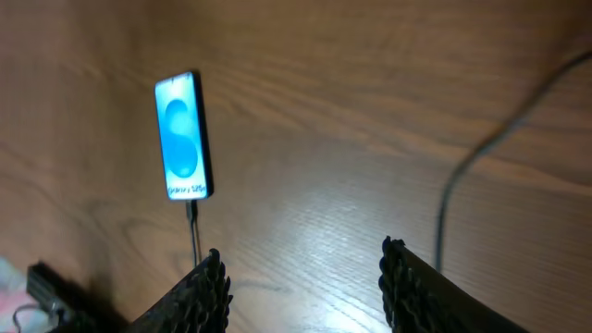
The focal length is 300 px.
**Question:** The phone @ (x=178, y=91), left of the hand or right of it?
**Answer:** left

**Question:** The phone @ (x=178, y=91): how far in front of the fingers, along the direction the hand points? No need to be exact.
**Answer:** around 31 centimetres

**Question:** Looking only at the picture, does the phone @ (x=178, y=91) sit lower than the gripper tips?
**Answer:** no

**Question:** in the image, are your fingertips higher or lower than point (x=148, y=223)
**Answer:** lower

